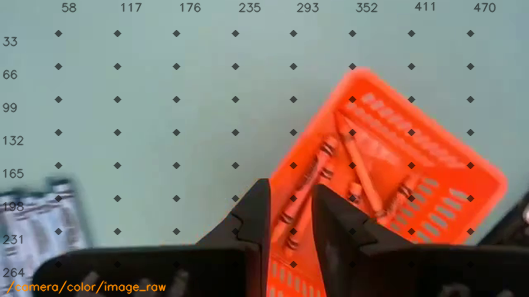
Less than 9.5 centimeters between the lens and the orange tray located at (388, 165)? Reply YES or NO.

NO

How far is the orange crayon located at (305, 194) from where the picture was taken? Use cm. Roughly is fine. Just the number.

19

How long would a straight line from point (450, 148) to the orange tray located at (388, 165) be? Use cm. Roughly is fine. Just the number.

5

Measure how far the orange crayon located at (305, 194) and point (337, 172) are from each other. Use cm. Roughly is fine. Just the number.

3

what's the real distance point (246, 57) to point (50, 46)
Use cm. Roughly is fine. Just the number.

14

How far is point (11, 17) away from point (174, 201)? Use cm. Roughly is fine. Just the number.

17

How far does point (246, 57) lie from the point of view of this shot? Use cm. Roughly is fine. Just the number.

19

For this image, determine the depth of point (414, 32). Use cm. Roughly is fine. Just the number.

19

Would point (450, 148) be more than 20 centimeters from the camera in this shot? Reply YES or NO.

NO

